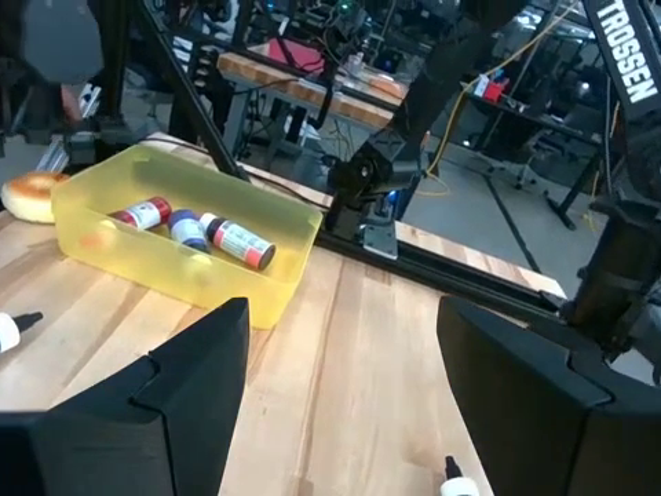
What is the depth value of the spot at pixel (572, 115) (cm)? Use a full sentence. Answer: The spot at pixel (572, 115) has a depth from the camera of 412.1cm.
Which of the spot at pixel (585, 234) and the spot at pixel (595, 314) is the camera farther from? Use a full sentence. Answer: Of the spot at pixel (585, 234) and the spot at pixel (595, 314), the one sitting further away is the spot at pixel (585, 234).
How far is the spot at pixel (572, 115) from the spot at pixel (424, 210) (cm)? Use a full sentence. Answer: The distance from the spot at pixel (572, 115) to the spot at pixel (424, 210) is 187.3cm.
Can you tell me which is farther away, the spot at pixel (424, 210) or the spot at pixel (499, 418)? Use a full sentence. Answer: Comparing how far the spot at pixel (424, 210) and the spot at pixel (499, 418) are from the camera, the farther is the spot at pixel (424, 210).
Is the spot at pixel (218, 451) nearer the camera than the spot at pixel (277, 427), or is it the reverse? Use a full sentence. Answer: Of the spot at pixel (218, 451) and the spot at pixel (277, 427), the one in front from the camera's view is the spot at pixel (218, 451).
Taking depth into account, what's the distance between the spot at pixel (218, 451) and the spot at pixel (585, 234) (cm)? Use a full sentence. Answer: Between the spot at pixel (218, 451) and the spot at pixel (585, 234), the distance is 488.3cm.
